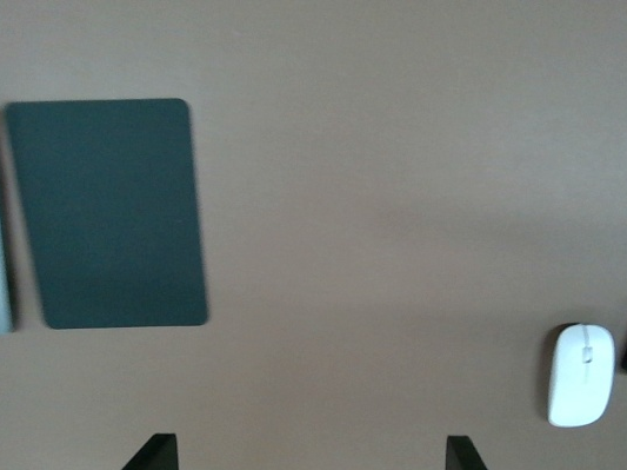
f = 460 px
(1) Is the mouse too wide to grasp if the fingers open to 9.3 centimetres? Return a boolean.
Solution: False
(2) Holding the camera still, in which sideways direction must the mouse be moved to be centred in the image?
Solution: Left
